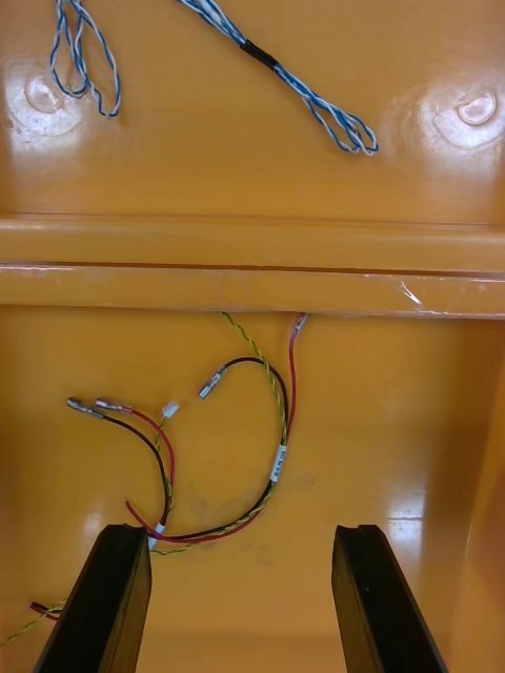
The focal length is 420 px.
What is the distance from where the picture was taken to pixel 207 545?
25.6cm

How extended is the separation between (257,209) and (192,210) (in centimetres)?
3.3

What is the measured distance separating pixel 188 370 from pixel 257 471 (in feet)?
0.241

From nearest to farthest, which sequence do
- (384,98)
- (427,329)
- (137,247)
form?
(137,247)
(384,98)
(427,329)

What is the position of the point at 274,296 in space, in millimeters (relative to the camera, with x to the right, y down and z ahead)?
(11, -15, 155)

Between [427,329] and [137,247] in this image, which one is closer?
[137,247]

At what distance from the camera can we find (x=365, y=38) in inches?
7.48

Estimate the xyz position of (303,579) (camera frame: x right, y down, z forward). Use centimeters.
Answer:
(3.8, 15.6, 26.4)

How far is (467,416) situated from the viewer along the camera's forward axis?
0.776 feet

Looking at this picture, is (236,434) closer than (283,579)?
Yes

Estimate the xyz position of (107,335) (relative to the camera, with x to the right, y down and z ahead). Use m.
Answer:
(-0.073, 0.000, 0.223)

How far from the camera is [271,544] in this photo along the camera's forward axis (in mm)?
257

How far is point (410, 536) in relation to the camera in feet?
0.842

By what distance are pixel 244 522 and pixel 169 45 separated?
25.8 centimetres

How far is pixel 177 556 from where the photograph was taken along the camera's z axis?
0.847 ft

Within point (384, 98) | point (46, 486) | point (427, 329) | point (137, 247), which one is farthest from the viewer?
point (46, 486)

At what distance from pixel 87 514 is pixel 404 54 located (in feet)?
0.984

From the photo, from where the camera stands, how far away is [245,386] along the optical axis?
0.758 ft

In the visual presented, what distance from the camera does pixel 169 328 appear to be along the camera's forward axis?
22.2 cm

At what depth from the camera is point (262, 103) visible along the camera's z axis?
197 millimetres

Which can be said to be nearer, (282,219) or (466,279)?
(466,279)

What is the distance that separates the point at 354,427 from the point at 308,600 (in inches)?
4.95
